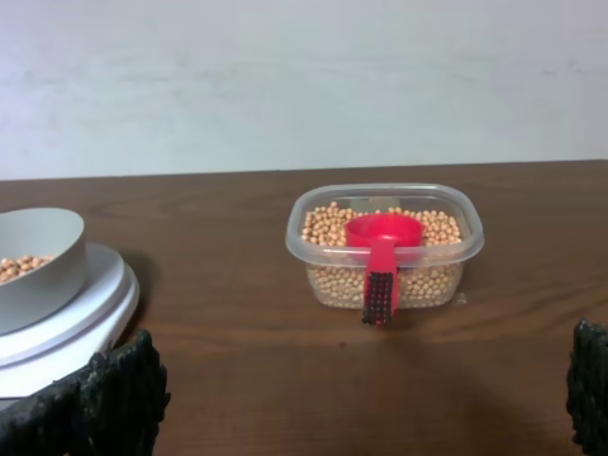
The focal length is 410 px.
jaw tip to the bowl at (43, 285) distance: 11.3 inches
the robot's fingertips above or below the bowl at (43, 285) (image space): below
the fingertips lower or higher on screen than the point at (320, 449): higher
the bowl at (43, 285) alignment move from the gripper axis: left: 8.6 inches and down: 3.3 inches
